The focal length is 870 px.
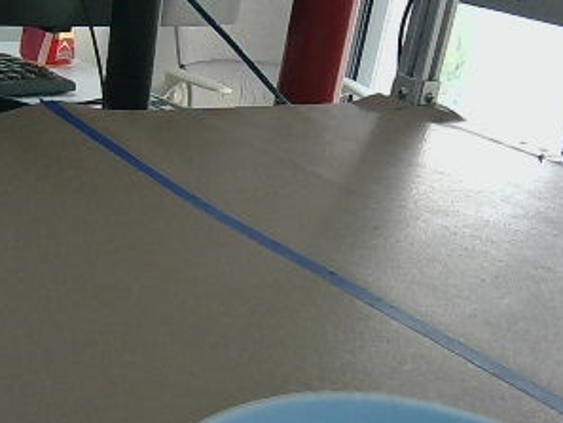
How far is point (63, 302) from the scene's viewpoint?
1.119 ft

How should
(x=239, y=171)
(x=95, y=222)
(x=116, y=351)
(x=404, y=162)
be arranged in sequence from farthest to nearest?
1. (x=404, y=162)
2. (x=239, y=171)
3. (x=95, y=222)
4. (x=116, y=351)

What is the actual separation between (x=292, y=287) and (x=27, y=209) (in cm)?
13.8

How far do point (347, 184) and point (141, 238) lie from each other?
0.189 metres

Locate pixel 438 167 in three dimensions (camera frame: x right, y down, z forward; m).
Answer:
(0.116, -0.032, 0.649)

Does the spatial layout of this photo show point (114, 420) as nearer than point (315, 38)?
Yes

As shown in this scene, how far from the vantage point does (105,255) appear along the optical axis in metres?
0.392

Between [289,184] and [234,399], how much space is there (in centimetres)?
26.2

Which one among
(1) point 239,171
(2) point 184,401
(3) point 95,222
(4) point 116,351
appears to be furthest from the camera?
(1) point 239,171

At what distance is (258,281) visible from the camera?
1.301ft

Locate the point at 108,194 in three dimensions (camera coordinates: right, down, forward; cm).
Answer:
(-9.3, -0.9, 46.9)

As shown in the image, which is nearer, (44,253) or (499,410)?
(499,410)

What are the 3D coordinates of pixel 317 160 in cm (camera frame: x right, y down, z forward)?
(2.5, -3.6, 61.2)

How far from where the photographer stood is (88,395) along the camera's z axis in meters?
0.284

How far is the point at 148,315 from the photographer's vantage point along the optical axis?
0.344 meters

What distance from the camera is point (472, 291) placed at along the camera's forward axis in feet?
1.427

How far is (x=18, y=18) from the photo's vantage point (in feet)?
2.219

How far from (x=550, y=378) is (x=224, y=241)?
16.5cm

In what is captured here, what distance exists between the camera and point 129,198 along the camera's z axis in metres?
0.472

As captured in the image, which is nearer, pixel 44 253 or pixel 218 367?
pixel 218 367

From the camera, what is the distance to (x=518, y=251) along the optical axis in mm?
505

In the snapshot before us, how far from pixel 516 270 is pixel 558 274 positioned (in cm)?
2.6

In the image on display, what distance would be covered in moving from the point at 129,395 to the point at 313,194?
267mm
